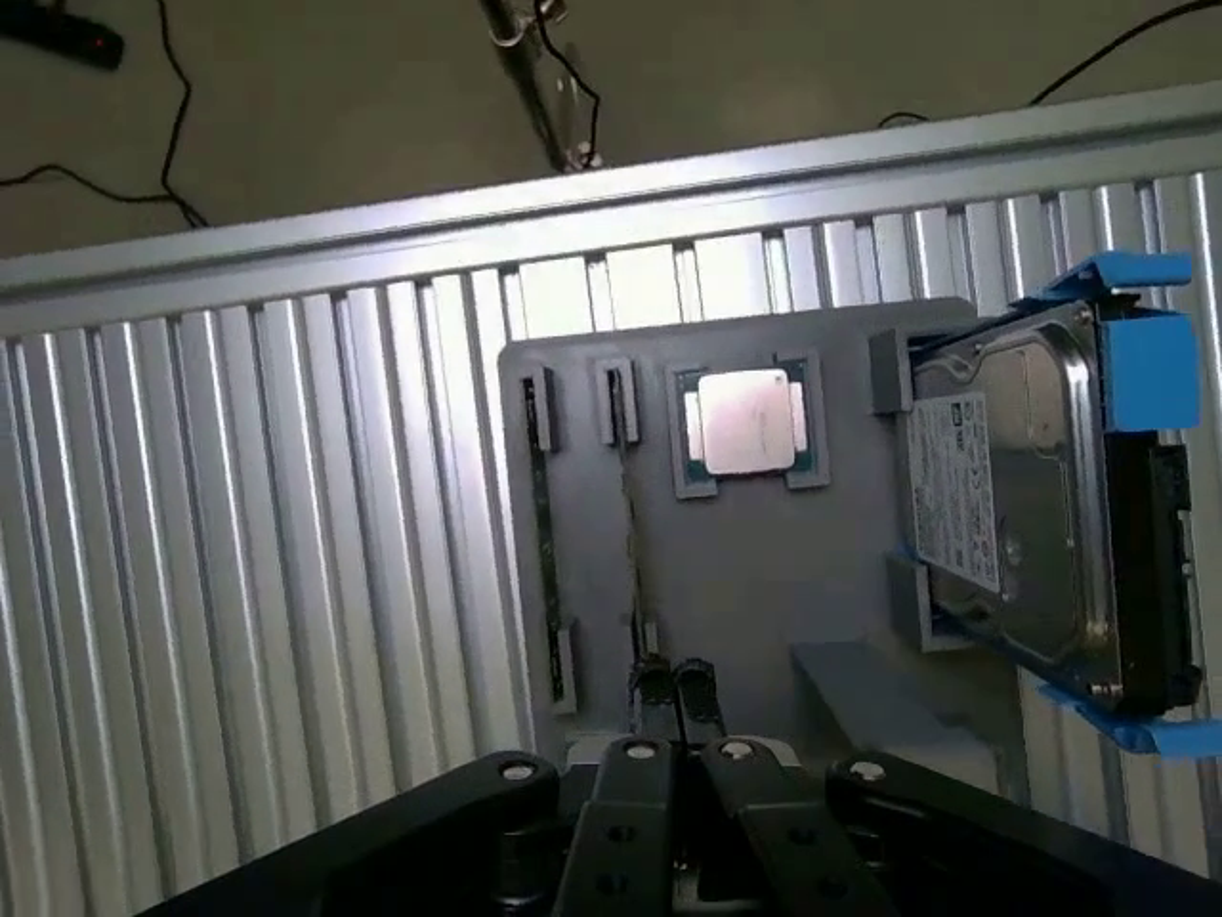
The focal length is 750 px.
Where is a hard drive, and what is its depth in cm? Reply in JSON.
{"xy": [1045, 526], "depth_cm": 19.3}
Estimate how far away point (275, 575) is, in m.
0.34
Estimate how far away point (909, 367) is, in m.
0.29
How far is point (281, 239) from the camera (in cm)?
34.0
